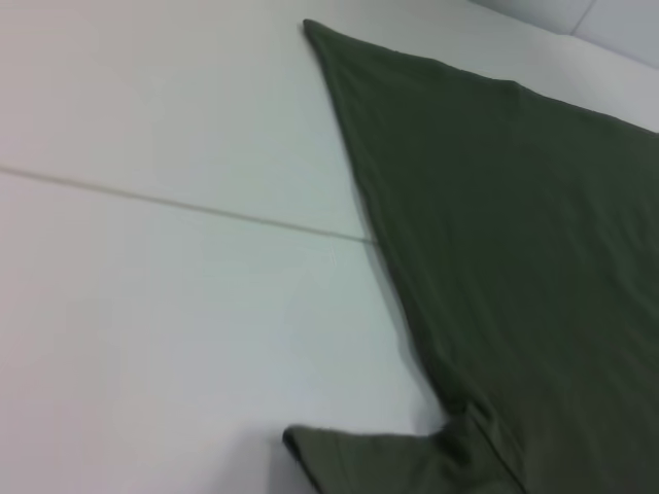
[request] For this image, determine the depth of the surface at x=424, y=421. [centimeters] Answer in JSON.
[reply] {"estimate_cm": 29.2}
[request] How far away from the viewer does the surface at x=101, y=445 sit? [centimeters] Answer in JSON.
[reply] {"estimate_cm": 22.6}
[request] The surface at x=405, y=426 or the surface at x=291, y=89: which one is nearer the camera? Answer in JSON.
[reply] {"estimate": "surface at x=405, y=426"}
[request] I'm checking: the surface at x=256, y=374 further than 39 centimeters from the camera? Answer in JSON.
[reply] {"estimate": false}
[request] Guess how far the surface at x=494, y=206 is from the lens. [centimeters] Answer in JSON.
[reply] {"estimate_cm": 46.4}
